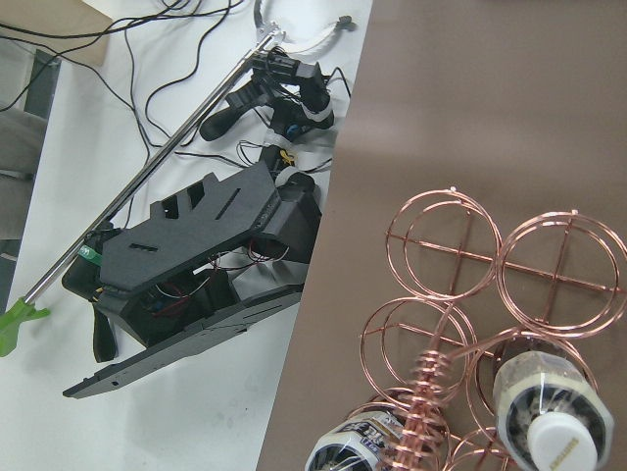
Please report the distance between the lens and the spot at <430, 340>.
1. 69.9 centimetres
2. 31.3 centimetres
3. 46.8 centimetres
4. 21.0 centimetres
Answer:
3
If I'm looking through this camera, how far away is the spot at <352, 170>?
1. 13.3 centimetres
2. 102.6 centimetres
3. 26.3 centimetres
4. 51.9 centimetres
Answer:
4
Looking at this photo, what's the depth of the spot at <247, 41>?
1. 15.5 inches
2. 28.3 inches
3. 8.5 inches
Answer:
2
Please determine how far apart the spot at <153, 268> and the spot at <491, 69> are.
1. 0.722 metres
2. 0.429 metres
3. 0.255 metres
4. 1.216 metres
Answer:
2
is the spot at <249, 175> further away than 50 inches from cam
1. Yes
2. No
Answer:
2
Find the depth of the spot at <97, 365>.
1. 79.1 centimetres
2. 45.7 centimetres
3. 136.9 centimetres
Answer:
1
